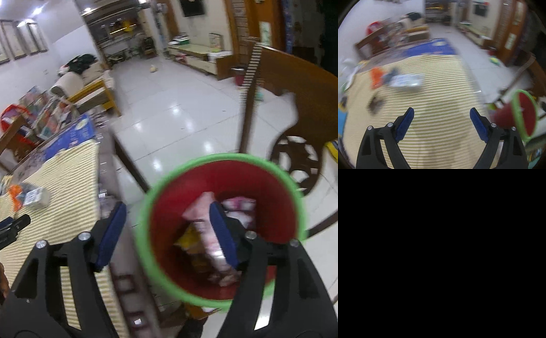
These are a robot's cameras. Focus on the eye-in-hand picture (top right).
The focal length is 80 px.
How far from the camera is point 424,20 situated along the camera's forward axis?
7.501 feet

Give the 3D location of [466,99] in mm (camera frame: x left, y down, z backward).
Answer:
(-80, 39, -255)

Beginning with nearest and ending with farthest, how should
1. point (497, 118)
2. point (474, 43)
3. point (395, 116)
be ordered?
point (395, 116) → point (497, 118) → point (474, 43)

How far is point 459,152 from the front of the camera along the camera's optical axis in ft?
0.527

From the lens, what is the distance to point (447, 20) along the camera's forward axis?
10.827 feet

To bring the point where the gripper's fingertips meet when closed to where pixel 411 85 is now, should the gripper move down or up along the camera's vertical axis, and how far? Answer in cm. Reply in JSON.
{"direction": "up", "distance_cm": 4.1}

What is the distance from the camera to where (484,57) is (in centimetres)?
173.1

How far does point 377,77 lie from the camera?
0.273 metres

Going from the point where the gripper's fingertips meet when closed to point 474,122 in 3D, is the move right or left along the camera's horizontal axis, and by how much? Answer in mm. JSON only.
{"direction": "right", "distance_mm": 43}

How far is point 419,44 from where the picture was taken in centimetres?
48.1

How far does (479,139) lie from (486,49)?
2.603m

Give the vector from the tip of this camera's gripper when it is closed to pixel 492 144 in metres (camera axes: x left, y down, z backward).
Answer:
(-0.043, 0.013, 0.086)

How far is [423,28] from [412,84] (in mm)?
1807

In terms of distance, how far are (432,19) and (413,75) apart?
234.64 inches

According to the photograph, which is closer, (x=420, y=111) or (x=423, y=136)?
(x=423, y=136)

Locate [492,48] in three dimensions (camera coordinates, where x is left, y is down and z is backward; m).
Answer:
(-1.344, -1.040, -1.644)

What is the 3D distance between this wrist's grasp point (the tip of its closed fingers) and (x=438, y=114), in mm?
107

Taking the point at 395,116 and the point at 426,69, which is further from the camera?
the point at 426,69

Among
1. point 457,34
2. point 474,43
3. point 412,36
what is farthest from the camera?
point 457,34

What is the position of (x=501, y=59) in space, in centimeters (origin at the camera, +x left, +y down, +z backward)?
(-165.1, -78.9, -166.9)

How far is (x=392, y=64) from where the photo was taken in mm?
356

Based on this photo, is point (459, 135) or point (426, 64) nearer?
point (459, 135)

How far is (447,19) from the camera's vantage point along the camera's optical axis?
323.3 cm

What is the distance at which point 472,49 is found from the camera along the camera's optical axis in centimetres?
193.8

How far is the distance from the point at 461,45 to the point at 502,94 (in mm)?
1963

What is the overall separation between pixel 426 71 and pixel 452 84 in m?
0.119

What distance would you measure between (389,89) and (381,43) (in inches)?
32.66
